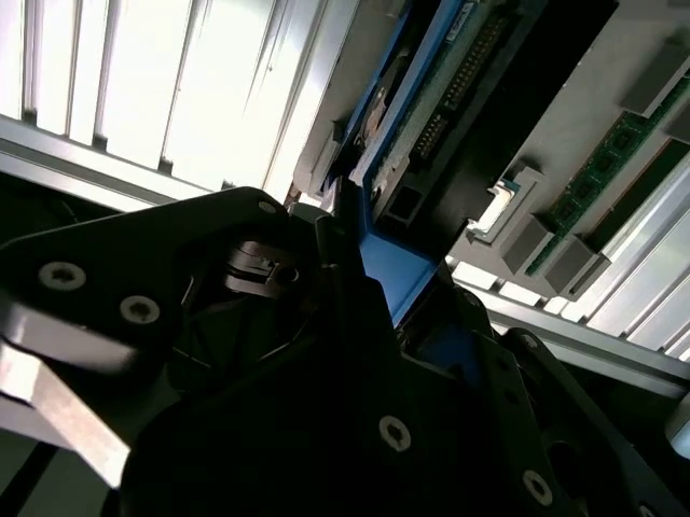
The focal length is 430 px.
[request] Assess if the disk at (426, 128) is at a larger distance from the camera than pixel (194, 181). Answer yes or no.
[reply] No
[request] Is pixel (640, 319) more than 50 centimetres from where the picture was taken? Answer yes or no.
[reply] No
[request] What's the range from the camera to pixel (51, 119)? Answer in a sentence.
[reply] Pixel (51, 119) has a depth from the camera of 24.7 centimetres.
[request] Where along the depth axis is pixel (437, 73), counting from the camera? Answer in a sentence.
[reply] Seen from the camera, pixel (437, 73) lies at a depth of 11.9 centimetres.
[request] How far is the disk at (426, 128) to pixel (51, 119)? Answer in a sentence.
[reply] The Euclidean distance from the disk at (426, 128) to pixel (51, 119) measures 24.2 centimetres.
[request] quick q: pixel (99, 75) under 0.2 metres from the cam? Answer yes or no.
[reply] No
